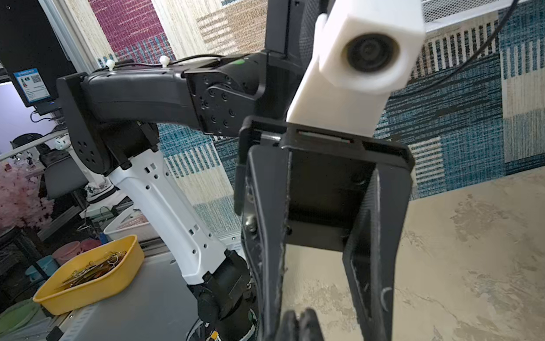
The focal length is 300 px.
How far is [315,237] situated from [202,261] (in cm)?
32.3

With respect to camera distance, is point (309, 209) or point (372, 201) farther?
point (309, 209)

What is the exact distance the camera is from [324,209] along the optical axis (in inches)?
7.03

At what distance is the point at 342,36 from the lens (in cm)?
10.6

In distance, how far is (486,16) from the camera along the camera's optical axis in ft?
1.817

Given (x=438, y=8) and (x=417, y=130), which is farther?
(x=417, y=130)

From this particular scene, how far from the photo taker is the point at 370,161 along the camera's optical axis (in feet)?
0.514

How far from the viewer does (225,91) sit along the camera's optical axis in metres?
0.252

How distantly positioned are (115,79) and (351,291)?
0.319 meters

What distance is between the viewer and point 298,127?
0.173 metres

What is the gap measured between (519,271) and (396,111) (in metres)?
0.370

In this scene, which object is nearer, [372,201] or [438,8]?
[372,201]

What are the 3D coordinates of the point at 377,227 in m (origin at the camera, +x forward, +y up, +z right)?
(0.135, -0.025, 0.050)

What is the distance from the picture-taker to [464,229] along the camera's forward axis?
53.9 centimetres

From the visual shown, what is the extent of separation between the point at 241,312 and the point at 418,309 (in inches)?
11.12

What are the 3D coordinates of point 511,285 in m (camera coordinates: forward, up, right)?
(0.417, -0.161, 0.358)

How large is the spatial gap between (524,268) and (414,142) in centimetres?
32.8

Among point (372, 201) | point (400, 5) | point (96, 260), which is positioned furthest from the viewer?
point (96, 260)

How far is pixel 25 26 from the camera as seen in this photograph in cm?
73.2

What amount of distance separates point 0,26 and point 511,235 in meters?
1.125

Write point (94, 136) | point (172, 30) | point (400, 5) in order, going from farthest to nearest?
1. point (172, 30)
2. point (94, 136)
3. point (400, 5)

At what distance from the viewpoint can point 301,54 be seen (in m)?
0.211

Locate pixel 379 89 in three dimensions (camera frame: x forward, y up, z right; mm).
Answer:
(126, 34, 48)
